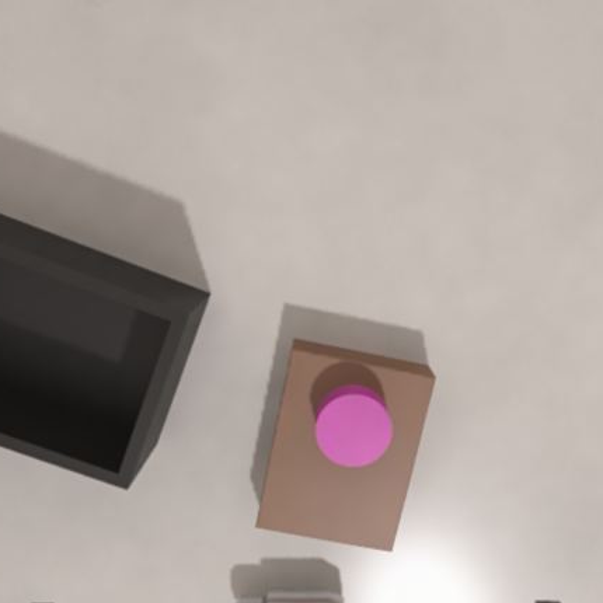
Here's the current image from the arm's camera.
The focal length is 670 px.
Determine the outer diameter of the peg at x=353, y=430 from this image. 28mm
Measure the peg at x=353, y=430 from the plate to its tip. 12mm
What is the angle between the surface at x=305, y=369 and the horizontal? 0°
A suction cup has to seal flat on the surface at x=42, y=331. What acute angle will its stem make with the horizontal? 90°
